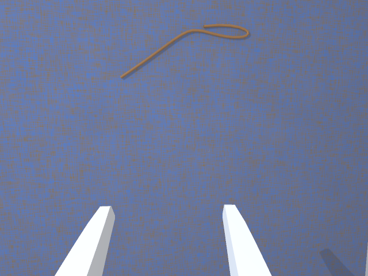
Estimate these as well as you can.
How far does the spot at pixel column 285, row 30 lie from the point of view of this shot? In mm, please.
350 mm
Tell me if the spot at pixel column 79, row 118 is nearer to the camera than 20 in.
yep
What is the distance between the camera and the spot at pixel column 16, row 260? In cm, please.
33.8 cm
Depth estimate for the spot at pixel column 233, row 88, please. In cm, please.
35.0 cm
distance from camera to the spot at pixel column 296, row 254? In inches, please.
15.5 in
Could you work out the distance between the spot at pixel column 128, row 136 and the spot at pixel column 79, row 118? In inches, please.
3.0 in
